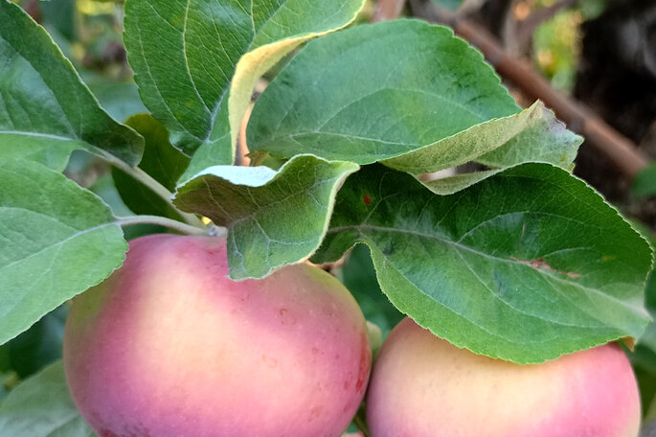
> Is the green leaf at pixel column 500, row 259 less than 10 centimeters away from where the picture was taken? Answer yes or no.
no
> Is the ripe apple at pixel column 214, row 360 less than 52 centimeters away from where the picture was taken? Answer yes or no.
yes
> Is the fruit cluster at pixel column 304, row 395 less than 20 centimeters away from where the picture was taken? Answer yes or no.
no
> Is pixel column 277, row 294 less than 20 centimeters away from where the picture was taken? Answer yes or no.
no
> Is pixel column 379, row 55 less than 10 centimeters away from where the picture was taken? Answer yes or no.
no
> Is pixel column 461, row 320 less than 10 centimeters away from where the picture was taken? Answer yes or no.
no
